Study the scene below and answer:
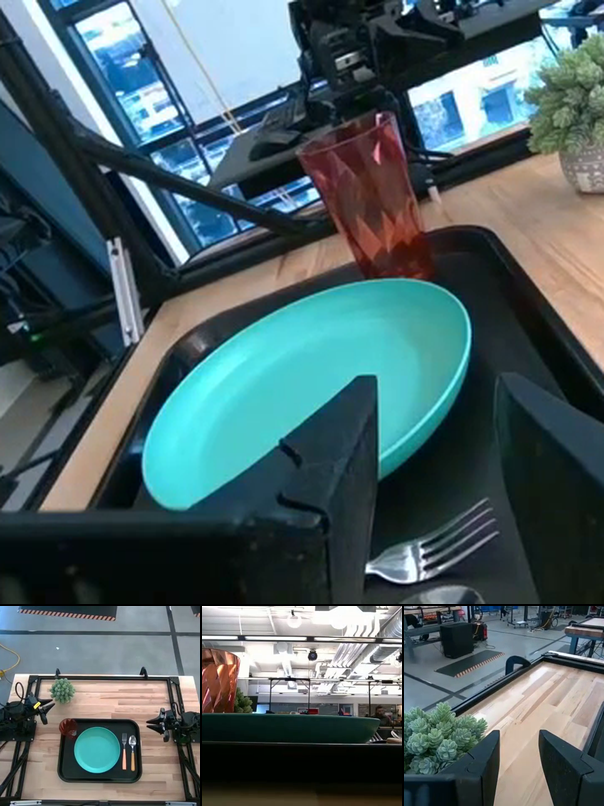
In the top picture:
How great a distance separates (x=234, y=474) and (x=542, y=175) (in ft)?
1.638

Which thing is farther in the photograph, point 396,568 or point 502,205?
point 502,205

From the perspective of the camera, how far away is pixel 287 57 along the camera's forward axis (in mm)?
3001

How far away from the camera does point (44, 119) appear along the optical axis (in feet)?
2.329

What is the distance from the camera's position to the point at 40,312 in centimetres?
88.6

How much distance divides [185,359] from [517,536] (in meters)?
0.412

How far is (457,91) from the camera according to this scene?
3189mm

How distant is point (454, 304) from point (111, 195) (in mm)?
536

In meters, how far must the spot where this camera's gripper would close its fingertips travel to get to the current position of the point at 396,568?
0.202

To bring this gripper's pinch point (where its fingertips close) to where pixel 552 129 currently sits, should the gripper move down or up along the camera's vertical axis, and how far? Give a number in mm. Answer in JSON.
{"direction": "up", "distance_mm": 188}

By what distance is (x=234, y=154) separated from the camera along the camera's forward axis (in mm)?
1279

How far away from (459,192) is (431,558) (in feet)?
1.748

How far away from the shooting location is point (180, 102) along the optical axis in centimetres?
323.9

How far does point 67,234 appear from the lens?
8.965ft

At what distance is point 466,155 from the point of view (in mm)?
762

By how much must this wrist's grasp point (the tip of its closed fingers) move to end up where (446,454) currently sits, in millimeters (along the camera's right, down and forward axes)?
(61, 74, 217)

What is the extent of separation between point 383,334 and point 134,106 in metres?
3.280

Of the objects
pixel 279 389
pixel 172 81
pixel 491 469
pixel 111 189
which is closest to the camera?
pixel 491 469

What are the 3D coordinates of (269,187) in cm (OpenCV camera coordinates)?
(-5.9, -22.5, 108.9)

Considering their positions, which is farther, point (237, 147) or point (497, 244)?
point (237, 147)

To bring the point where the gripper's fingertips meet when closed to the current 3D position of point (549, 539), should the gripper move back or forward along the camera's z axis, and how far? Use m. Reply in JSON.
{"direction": "back", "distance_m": 0.032}

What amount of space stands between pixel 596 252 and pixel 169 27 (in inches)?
122.73

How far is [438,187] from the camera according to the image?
74.3 centimetres

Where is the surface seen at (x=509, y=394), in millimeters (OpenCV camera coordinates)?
(36, 16, 91)

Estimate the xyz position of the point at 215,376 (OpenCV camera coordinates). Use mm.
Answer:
(-71, 64, 483)

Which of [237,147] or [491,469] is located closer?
[491,469]

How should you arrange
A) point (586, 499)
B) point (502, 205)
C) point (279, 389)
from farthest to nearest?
point (502, 205)
point (279, 389)
point (586, 499)
